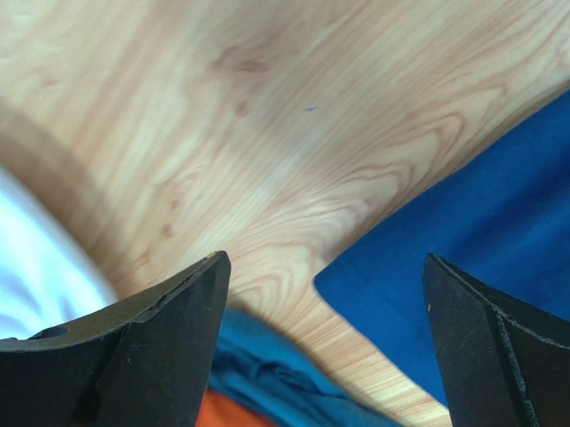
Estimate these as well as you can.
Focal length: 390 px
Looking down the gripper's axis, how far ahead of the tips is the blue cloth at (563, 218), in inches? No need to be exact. 1
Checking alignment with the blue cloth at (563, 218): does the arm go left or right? right
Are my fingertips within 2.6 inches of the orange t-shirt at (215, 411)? No
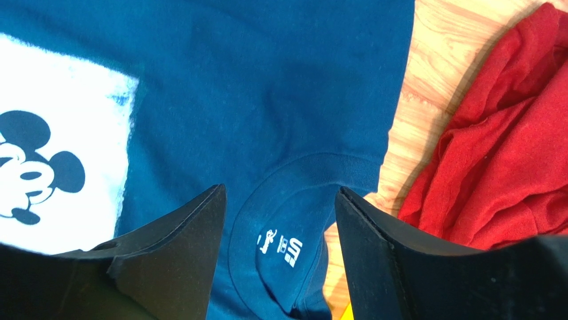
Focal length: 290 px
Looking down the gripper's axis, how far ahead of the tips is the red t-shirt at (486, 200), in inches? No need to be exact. 1
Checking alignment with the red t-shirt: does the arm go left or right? right
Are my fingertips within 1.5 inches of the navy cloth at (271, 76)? No
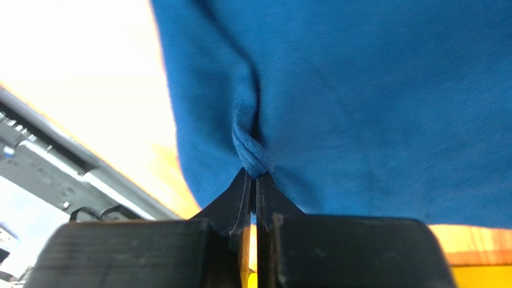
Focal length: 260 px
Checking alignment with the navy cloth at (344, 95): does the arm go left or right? right
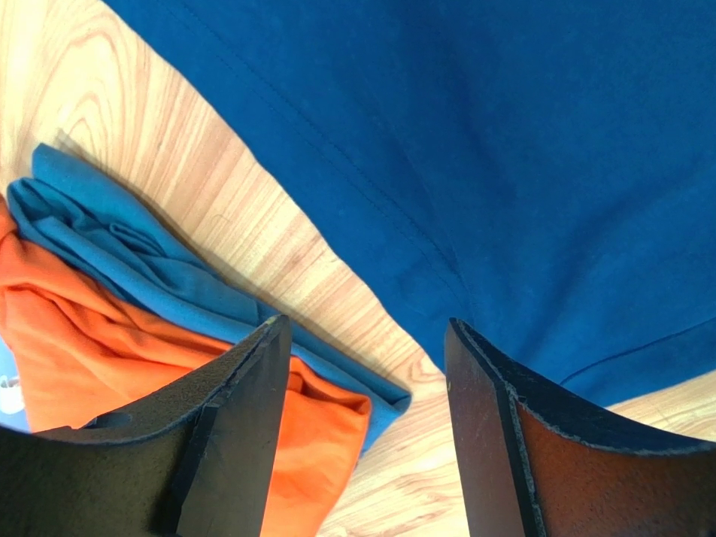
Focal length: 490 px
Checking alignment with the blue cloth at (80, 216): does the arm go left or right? left
